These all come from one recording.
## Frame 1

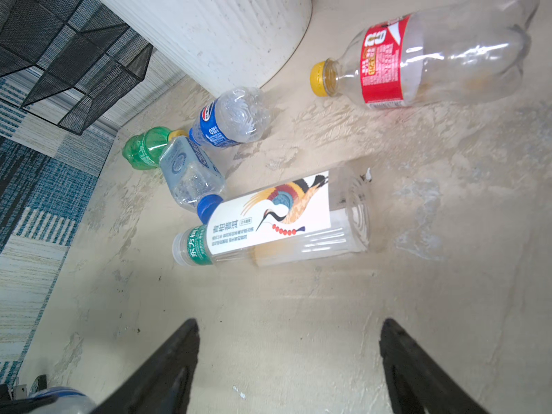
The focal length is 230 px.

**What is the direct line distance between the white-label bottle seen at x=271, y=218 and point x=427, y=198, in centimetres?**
11.7 centimetres

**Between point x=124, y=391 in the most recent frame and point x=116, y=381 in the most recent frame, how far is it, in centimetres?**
33.9 centimetres

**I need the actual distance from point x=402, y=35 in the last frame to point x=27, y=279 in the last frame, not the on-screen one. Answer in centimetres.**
87.6 centimetres

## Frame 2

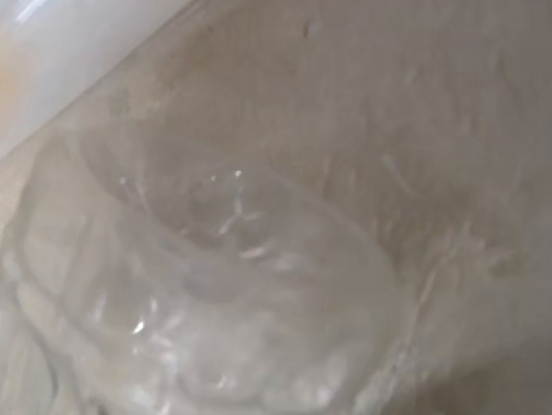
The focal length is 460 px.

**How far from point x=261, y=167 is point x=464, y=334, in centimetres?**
4.9 centimetres

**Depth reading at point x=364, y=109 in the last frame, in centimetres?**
10.1 centimetres

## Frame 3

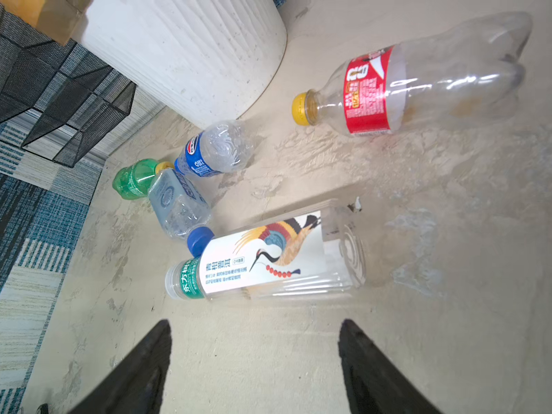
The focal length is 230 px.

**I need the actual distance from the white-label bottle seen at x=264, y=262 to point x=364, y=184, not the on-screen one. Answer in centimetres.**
11.4 centimetres

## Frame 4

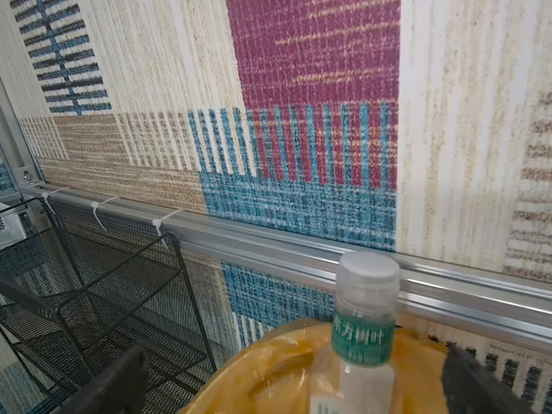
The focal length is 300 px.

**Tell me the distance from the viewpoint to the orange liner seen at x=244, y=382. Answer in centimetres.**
27.0 centimetres

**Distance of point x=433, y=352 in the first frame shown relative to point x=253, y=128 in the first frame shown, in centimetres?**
24.8 centimetres

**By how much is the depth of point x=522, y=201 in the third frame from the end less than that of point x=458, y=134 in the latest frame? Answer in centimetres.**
8.7 centimetres

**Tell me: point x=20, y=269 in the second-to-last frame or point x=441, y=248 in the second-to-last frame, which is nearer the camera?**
Point x=441, y=248 in the second-to-last frame

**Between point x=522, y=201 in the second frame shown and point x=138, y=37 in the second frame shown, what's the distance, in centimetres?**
8.2 centimetres

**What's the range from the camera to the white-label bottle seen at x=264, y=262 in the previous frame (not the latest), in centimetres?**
16.5 centimetres

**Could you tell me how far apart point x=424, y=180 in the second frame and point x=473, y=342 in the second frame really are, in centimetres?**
3.0 centimetres

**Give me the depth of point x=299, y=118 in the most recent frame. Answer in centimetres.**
24.1 centimetres

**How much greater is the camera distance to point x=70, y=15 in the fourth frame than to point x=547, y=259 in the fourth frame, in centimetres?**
16.1 centimetres

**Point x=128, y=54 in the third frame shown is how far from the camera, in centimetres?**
25.9 centimetres

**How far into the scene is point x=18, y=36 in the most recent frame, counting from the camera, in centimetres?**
42.4 centimetres

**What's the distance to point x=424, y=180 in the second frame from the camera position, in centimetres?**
10.0 centimetres

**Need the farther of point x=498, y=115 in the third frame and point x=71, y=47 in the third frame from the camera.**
Point x=71, y=47 in the third frame

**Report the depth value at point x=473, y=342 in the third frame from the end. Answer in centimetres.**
10.2 centimetres

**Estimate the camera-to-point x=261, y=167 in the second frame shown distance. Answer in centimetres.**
10.7 centimetres

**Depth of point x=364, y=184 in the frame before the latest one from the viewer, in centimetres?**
21.6 centimetres

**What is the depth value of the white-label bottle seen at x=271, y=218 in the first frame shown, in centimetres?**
16.5 centimetres

